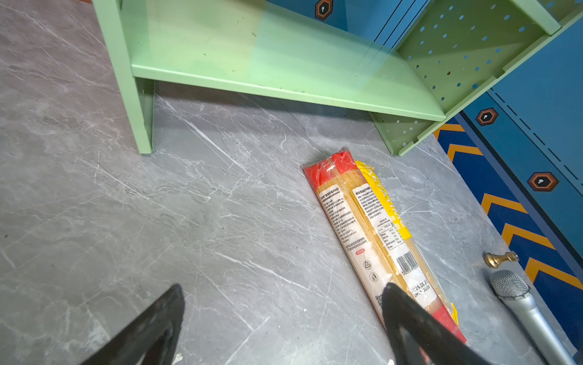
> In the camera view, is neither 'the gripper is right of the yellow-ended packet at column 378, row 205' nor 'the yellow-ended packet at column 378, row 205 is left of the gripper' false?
no
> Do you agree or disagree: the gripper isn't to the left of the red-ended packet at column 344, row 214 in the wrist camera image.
disagree
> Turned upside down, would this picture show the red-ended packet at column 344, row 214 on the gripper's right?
no
